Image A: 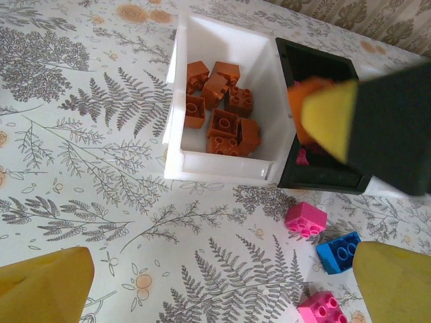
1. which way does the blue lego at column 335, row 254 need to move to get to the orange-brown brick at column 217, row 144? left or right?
left
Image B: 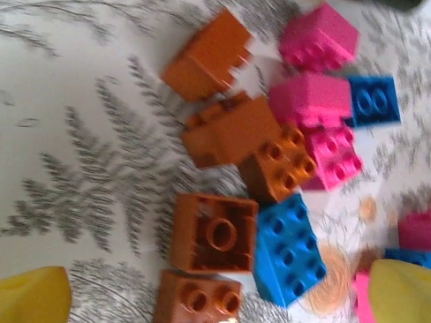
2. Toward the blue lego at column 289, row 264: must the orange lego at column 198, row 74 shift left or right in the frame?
right
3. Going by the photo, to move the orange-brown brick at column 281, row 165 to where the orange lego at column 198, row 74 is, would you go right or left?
left
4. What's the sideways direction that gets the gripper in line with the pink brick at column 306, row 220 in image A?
right
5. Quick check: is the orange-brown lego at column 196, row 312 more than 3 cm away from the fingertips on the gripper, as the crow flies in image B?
yes
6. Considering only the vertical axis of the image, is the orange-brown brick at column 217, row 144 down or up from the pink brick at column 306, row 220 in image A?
up
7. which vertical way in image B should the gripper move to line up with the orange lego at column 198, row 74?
up
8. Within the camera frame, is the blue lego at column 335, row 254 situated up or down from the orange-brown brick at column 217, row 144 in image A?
down
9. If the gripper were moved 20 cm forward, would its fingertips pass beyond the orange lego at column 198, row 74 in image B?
yes
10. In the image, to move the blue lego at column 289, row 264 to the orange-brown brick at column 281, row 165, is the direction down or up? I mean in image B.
up
